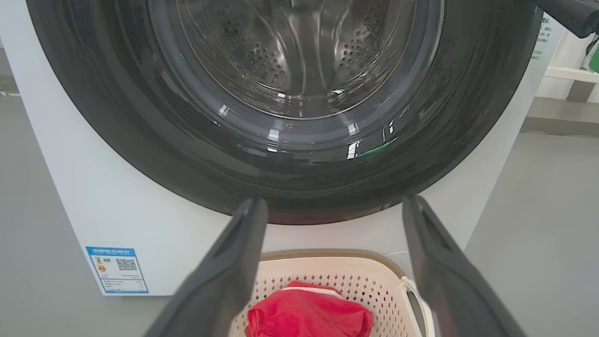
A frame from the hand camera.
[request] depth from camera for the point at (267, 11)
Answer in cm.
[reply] It's roughly 37.7cm from the lens.
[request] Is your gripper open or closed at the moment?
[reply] It's open.
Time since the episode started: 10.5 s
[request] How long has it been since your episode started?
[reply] It has been 10.5 seconds since the episode started.
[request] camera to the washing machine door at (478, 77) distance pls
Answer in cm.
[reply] 33.4cm or so.
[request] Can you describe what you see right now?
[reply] I see the front of a white washing machine with a dark round door, and below it, between my gripper fingers, a light-coloured basket holding a red cloth.
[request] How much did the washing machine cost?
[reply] I can't tell from the photo.
